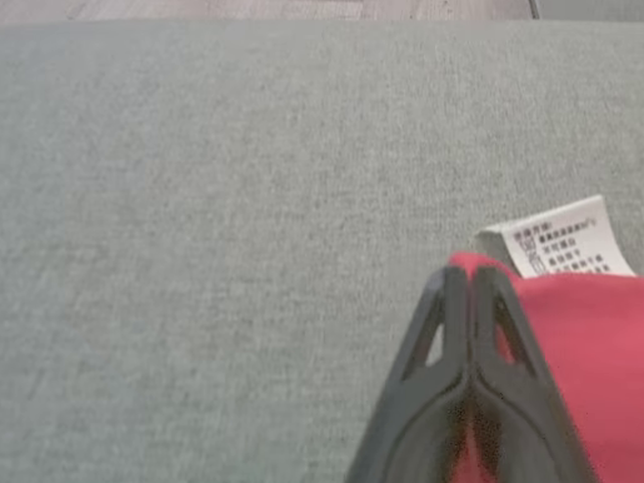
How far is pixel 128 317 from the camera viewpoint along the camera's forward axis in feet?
0.546

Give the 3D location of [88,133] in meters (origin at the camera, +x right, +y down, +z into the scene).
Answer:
(-0.077, -0.037, 0.228)

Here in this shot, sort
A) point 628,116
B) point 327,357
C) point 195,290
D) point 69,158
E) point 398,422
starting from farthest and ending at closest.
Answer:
point 69,158, point 628,116, point 195,290, point 327,357, point 398,422

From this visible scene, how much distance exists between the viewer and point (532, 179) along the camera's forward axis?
178 mm

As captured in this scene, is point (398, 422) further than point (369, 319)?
No

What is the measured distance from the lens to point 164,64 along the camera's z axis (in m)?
0.260

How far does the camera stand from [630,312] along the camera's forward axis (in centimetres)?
13.7

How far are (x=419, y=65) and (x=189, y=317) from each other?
135 millimetres

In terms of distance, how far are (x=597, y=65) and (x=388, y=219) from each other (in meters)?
0.119

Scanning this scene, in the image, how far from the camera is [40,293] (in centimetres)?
17.7

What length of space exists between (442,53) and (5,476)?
0.195 m

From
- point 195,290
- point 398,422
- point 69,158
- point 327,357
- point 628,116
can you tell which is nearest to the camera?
point 398,422

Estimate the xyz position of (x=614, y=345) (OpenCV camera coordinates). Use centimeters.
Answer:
(6.7, 2.4, 13.1)

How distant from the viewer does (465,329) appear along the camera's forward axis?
8.5 centimetres

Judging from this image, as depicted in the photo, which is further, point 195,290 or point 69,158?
point 69,158

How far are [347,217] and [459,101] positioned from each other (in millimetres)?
69

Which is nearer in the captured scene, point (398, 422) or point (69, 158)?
point (398, 422)

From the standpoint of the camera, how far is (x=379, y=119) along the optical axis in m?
0.212

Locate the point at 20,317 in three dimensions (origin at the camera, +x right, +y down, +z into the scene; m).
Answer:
(-0.074, 0.019, 0.173)

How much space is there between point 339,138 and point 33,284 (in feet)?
0.315

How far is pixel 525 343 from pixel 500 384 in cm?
1.2

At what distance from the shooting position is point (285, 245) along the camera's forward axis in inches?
6.88

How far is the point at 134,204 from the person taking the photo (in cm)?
19.7
